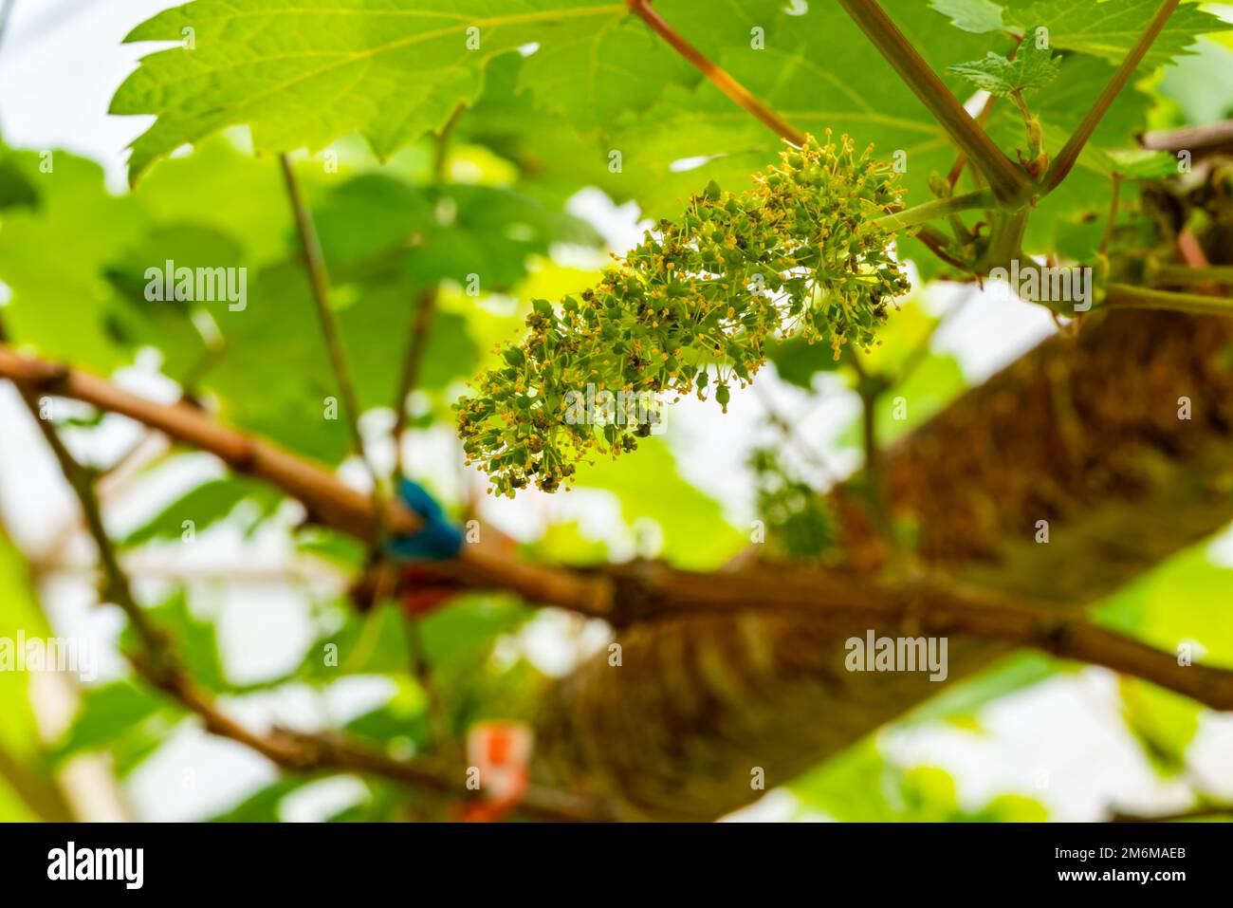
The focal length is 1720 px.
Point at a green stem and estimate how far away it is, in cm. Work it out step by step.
Position in the image: (936, 210)
Opposite edges: (875, 223), (993, 195)
Size in pixels = √((993 − 875)² + (223 − 195)²) = 121 px
Real size ≈ 2.7 cm
Distance = focal length × real size ÷ size in pixels = 1720 × 2.7 ÷ 121 = 38.4 cm
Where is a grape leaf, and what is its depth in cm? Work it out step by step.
Position in the image: (1011, 70)
Opposite edges: (952, 72), (1060, 64)
Size in pixels = √((1060 − 952)² + (72 − 64)²) = 108 px
Real size ≈ 2.4 cm
Distance = focal length × real size ÷ size in pixels = 1720 × 2.4 ÷ 108 = 38.2 cm
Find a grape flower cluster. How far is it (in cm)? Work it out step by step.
Position in the image: (690, 312)
Opposite edges: (465, 449), (898, 186)
Size in pixels = √((898 − 465)² + (449 − 186)²) = 507 px
Real size ≈ 11.1 cm
Distance = focal length × real size ÷ size in pixels = 1720 × 11.1 ÷ 507 = 37.7 cm
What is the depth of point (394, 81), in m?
0.47
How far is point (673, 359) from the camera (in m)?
0.37
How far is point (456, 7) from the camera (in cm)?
44.4
